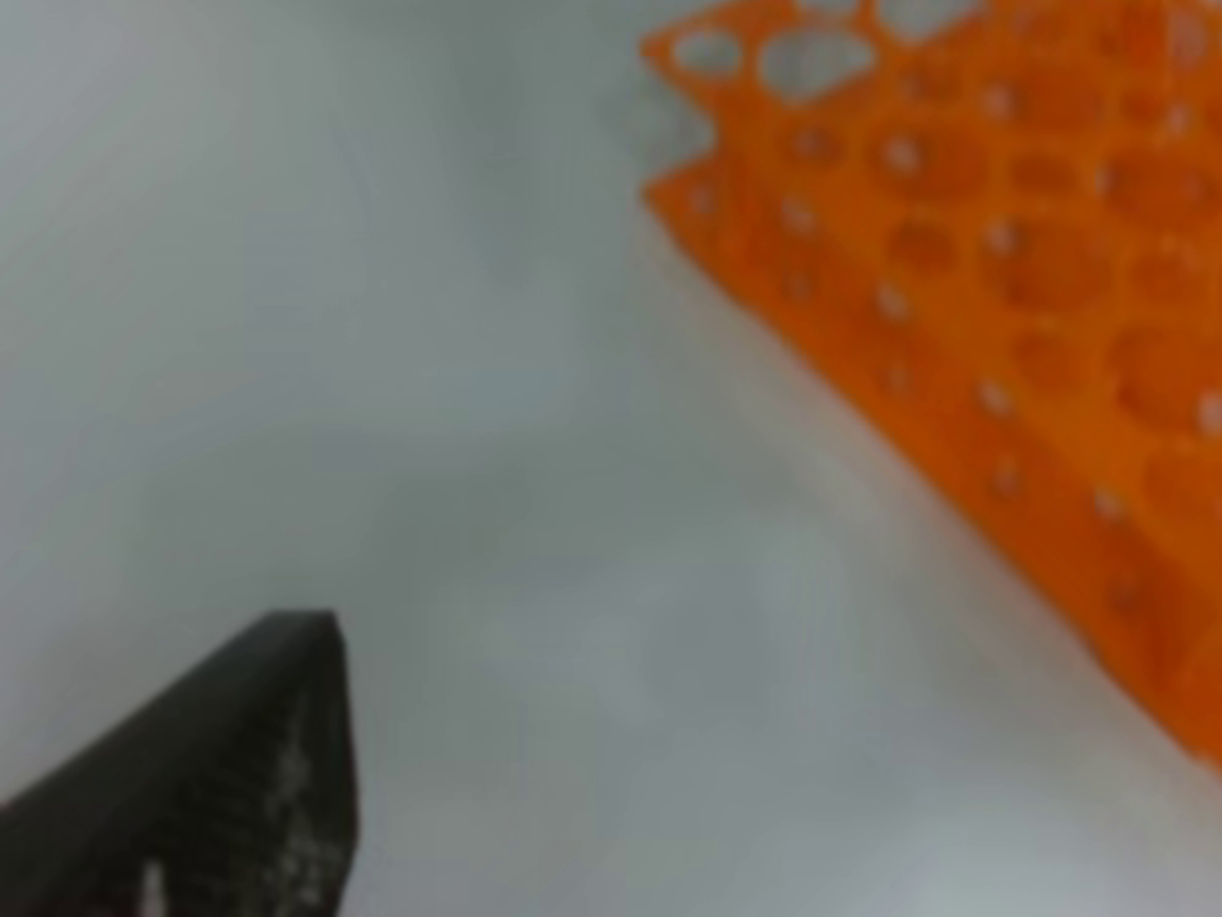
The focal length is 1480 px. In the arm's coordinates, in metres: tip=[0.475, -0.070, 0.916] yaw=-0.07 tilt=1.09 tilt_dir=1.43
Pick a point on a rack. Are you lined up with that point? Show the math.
Rack: at (1149, 306)
Where the gripper would land if lowered straight down: below the picture
Error right in the picture ≈ 0.098 m
Error up in the picture ≈ 0.151 m
Picture right, in the arm's axes = (cos(yaw), sin(yaw)) = (cos(-0.07), sin(-0.07)) = (0.998, -0.070)
Picture up, in the arm's axes = (-sin(yaw), cos(yaw)) = (0.070, 0.998)
Move = error right × picture right + error up × picture up = 0.098 × (0.998, -0.070) + 0.151 × (0.070, 0.998) = (0.108, 0.144) m
New position = tip + move = (0.475, -0.070) + (0.108, 0.144) = (0.583, 0.074) m
Distance to move = √(0.108² + 0.144²) = 0.180 m
Lined up (within 0.02 m)? 0.180 ≥ 0.02, so no
